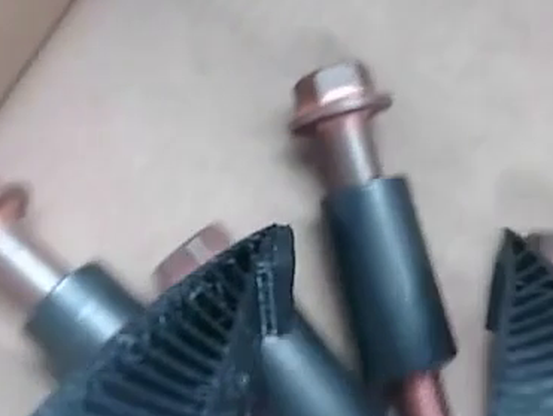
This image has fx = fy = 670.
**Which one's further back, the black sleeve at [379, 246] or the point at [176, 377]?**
The black sleeve at [379, 246].

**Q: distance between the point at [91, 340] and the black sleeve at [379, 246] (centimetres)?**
5.4 centimetres.

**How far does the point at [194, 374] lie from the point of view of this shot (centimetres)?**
9.9 centimetres.

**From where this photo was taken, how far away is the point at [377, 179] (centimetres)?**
12.6 centimetres.

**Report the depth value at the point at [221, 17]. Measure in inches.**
5.5 inches.

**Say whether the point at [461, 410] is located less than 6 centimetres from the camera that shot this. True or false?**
False.

